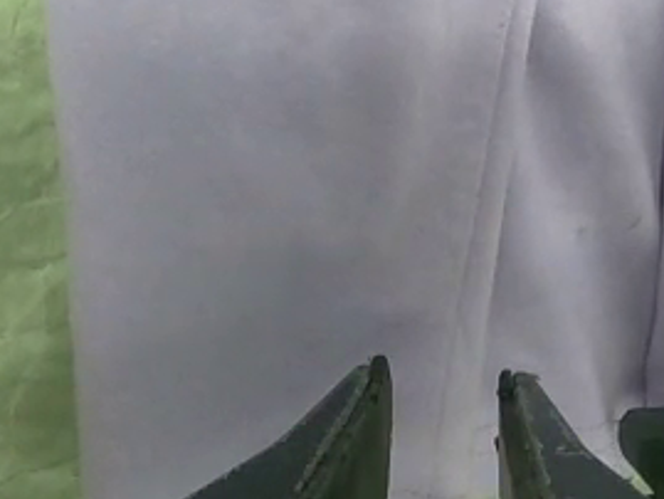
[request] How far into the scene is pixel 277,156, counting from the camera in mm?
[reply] 200 mm.
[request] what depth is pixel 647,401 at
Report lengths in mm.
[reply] 247 mm.
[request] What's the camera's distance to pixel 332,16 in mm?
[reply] 196 mm.
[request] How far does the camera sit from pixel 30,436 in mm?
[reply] 197 mm.
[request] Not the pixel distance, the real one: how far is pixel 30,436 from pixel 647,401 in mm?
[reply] 150 mm.
